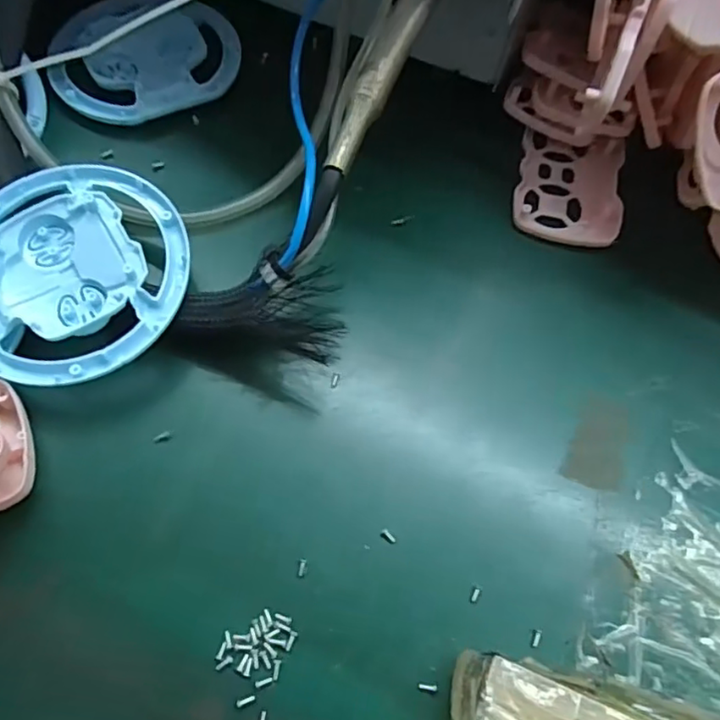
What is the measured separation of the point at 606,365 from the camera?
0.931 feet

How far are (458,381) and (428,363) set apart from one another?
1.6 centimetres

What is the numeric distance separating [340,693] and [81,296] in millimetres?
195

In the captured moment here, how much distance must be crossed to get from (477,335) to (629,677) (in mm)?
152

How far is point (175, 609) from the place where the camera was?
21.9 cm

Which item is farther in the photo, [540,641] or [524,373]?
[524,373]

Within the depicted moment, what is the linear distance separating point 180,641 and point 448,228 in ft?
0.750

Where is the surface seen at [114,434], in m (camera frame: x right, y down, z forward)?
(-0.105, 0.032, 0.249)

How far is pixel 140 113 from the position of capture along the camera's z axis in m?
0.319

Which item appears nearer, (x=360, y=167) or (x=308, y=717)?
(x=308, y=717)

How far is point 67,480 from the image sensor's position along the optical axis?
0.239 metres

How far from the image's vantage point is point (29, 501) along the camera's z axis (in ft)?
0.764

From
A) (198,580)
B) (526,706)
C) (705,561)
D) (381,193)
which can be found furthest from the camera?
(381,193)

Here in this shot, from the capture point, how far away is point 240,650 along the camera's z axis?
0.216m

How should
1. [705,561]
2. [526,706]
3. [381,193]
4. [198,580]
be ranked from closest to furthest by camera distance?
[526,706], [198,580], [705,561], [381,193]

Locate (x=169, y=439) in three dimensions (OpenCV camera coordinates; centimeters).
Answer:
(-8.2, 3.4, 25.2)

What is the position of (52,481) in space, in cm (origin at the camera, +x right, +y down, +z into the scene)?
(-12.8, 5.0, 23.9)

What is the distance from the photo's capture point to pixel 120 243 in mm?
257

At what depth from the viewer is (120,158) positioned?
0.316 meters

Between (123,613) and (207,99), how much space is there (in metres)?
0.265

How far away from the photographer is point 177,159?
0.322 meters

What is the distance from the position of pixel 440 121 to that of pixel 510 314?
0.120 metres

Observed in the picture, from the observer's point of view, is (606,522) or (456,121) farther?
(456,121)
